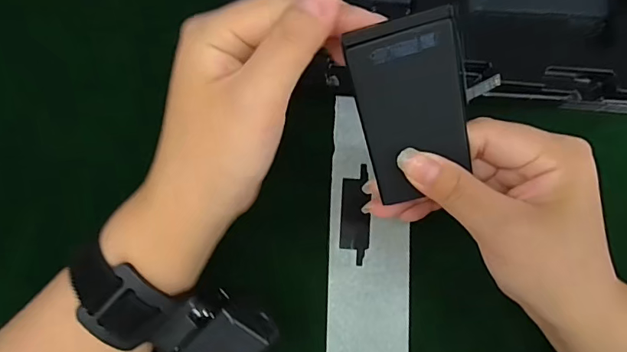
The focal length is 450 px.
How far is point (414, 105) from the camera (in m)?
0.198
